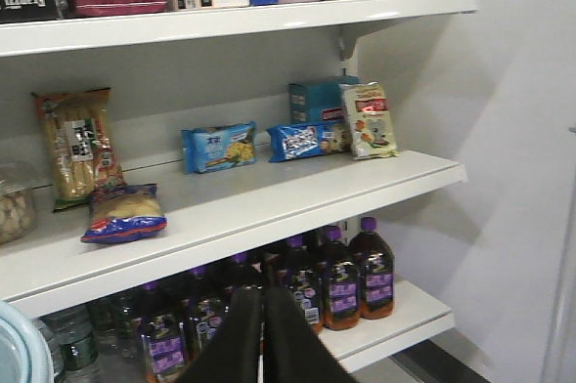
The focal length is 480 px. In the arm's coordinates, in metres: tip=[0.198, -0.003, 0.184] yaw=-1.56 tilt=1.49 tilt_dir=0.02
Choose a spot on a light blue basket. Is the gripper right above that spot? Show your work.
Light blue basket: pixel (1, 364)
Spot straight below the gripper: below the image
Gap right in the image ~ -0.151 m
Gap up in the image ~ 0.114 m
Image right, in the arm's axes = (cos(yaw), sin(yaw)) = (cos(-1.56), sin(-1.56)) = (0.011, -1.000)
Image up, in the arm's axes = (-sin(yaw), cos(yaw)) = (1.000, 0.011)
Move = gap right * image right + gap up * image up = -0.151 * (0.011, -1.000) + 0.114 * (1.000, 0.011) = (0.112, 0.152) m
New position = tip + move = (0.198, -0.003) + (0.112, 0.152) = (0.310, 0.149) m
Length of the move = sqrt(0.112**2 + 0.152**2) = 0.189 m
Lined up (within 0.02 m)? 0.189 >= 0.02, so no
